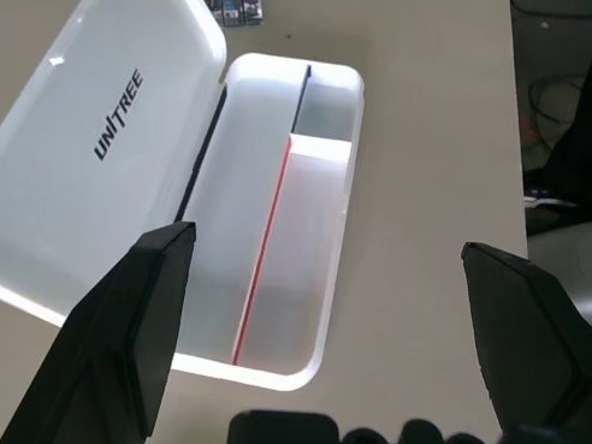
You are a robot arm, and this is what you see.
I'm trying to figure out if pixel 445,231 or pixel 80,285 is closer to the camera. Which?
Pixel 80,285.

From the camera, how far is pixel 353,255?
25.3 cm.

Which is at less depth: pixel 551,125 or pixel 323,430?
Pixel 323,430.

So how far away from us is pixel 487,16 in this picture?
35.4 cm.

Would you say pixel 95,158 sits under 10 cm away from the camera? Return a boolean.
False

